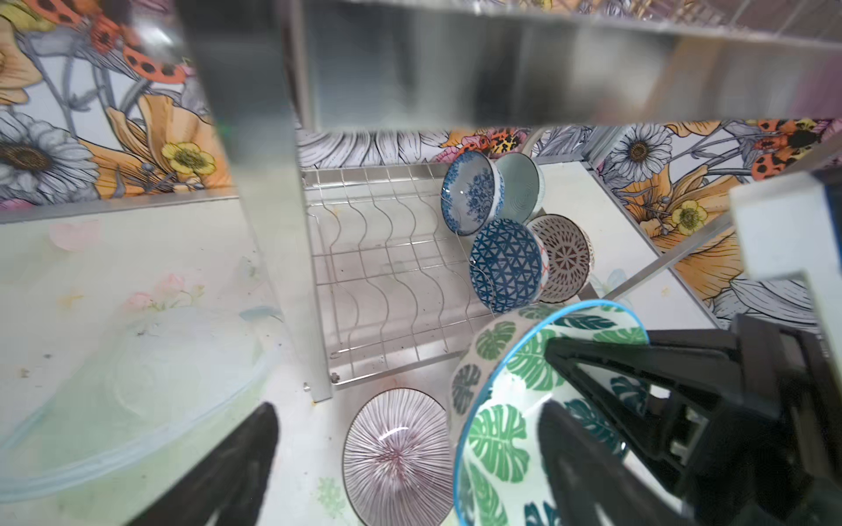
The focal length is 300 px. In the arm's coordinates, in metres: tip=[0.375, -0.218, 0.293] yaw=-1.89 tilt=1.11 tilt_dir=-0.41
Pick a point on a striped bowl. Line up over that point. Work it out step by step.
Striped bowl: pixel (396, 455)
Going straight down, the gripper lands at: (362, 466)
Error right in the image ~ 0.035 m
Error up in the image ~ 0.009 m
Image right, in the arm's axes = (cos(yaw), sin(yaw)) = (cos(-1.89), sin(-1.89)) = (-0.314, -0.949)
Image up, in the arm's axes = (-sin(yaw), cos(yaw)) = (0.949, -0.314)
Move = error right * image right + error up * image up = 0.035 * (-0.314, -0.949) + 0.009 * (0.949, -0.314) = (-0.002, -0.036) m
Target = tip + move = (0.375, -0.218) + (-0.002, -0.036) = (0.373, -0.254) m
Length of the move = sqrt((-0.002)**2 + (-0.036)**2) = 0.036 m
Lined up to begin with (within 0.02 m)? 0.036 >= 0.02, so no
